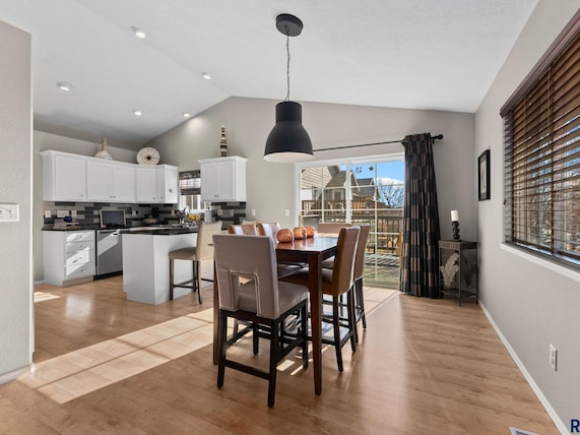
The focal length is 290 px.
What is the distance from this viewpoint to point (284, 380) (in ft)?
6.55

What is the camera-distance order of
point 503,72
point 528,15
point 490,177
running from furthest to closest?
point 490,177
point 503,72
point 528,15

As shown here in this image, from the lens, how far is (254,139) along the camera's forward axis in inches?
207

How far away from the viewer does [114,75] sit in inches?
165

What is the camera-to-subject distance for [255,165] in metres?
5.27

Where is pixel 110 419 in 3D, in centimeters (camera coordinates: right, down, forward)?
(-100, 112, 163)

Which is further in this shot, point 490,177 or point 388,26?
point 490,177

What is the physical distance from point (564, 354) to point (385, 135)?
3.34 meters

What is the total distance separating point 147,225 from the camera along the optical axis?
6.11 m

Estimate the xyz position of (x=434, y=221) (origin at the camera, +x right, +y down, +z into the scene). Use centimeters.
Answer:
(189, 5, 383)

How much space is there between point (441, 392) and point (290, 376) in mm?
970

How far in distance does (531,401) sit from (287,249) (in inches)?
67.4

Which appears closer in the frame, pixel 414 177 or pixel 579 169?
pixel 579 169

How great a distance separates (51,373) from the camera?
2.09m

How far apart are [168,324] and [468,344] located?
2.80 m

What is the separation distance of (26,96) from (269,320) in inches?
92.3

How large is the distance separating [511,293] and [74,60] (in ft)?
17.7

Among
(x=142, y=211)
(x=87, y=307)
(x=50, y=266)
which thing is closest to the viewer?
(x=87, y=307)

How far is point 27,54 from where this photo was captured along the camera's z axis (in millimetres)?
2119

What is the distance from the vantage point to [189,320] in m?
3.10

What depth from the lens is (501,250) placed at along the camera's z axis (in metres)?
2.63

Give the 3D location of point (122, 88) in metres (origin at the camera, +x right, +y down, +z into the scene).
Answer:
(-2.58, -1.98, 4.52)

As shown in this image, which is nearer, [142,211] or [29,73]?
[29,73]
